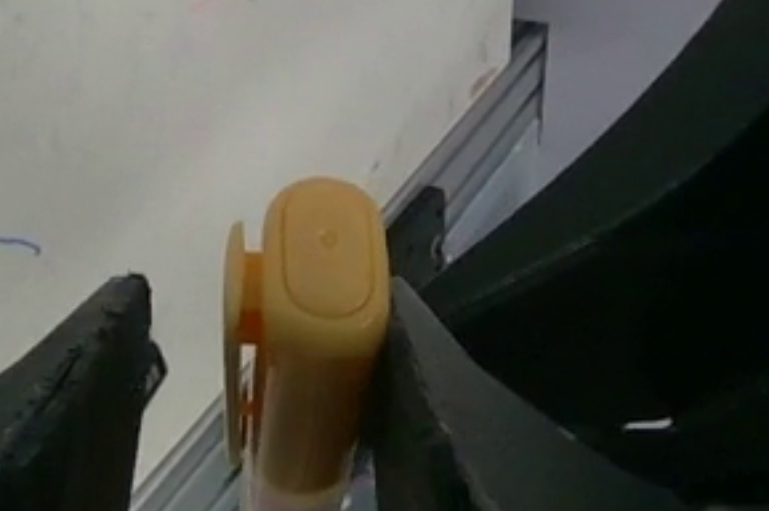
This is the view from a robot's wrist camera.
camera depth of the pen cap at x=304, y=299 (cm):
11.8
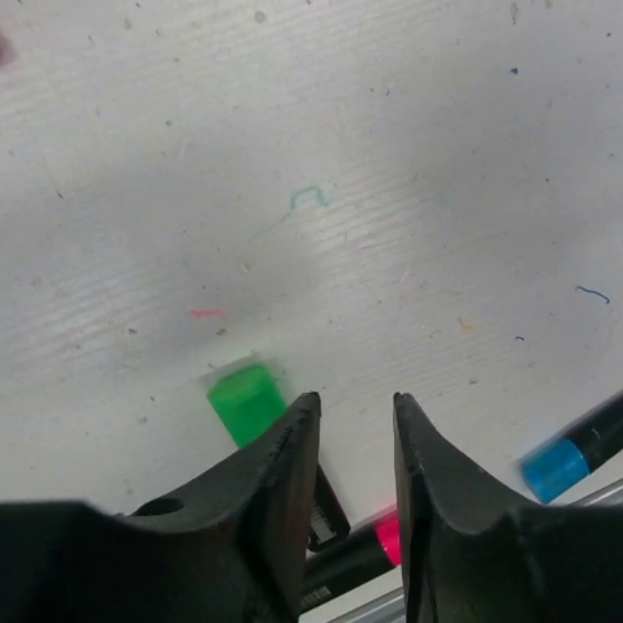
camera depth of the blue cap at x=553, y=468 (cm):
27.8
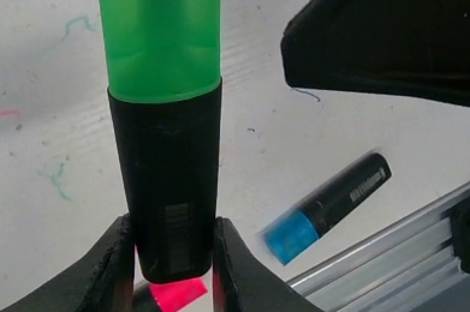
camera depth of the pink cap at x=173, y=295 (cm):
30.8
